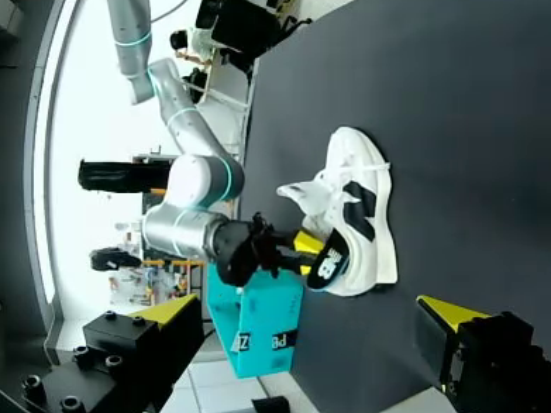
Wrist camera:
Prompt: Please report the distance between the lens and the surface at <104, 298>.
(A) 332.5 cm (B) 150.9 cm (C) 224.0 cm (D) 101.7 cm
Response: (A) 332.5 cm

Prompt: Where along the depth axis is the surface at <537, 291>, counting from the camera?
(A) 22.2 cm (B) 12.8 cm (C) 38.5 cm
Response: (A) 22.2 cm

Prompt: For the log: distance between the surface at <55, 134> and the surface at <78, 310>?
(A) 226.4 cm (B) 355.9 cm (C) 559.6 cm
Response: (A) 226.4 cm

Prompt: Quick one: depth of the surface at <278, 337>?
(A) 71.1 cm (B) 141.8 cm
Response: (A) 71.1 cm

